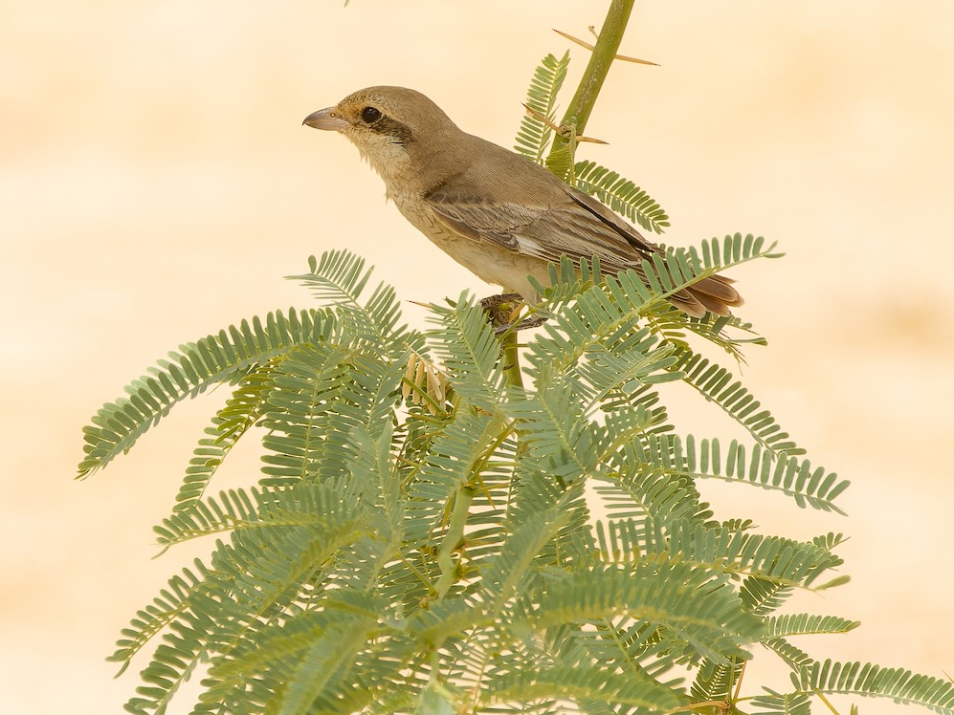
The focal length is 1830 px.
For this image, determine the depth of the perched bird near (490, 197). I need it in millimetres.
Approximately 631 mm.
How long is it, the perched bird near (490, 197), in millimetres?
Approximately 158 mm.
